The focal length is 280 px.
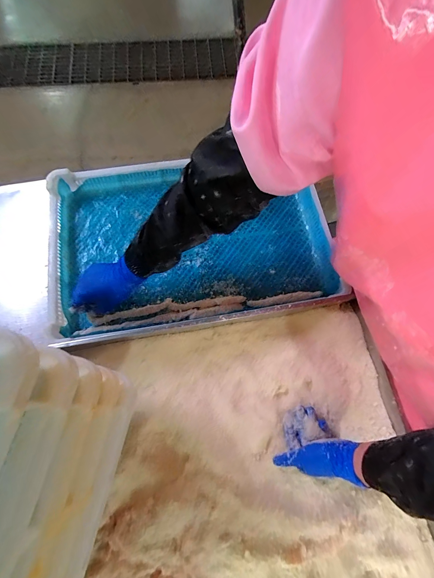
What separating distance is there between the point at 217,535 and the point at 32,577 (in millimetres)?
279

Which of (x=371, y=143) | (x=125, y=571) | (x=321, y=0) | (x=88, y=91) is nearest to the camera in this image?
(x=321, y=0)

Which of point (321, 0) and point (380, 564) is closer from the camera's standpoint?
point (321, 0)

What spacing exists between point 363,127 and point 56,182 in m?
0.595

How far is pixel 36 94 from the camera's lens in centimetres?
167.0

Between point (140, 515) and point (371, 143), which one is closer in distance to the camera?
point (371, 143)

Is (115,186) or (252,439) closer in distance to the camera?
(252,439)

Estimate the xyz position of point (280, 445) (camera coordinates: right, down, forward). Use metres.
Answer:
(0.112, 0.276, 0.486)

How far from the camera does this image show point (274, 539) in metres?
0.428

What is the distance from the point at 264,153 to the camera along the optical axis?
0.892 ft

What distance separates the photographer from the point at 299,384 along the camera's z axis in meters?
0.499

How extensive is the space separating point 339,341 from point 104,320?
456mm

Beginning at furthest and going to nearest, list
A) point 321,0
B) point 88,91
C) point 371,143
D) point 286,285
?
point 88,91
point 286,285
point 371,143
point 321,0

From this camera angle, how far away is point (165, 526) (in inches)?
16.35

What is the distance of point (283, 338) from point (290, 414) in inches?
5.35

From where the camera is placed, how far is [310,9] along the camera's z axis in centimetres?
18.8

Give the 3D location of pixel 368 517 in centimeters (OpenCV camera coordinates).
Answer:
(24.2, 36.6, 44.2)

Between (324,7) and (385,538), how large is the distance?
0.653 metres

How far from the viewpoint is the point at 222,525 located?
430 millimetres

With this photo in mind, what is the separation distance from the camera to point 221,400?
1.668 feet

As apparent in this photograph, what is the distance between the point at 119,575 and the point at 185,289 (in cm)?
45.7

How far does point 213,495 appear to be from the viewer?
0.444m

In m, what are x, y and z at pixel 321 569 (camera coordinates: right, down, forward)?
(0.158, 0.427, 0.418)
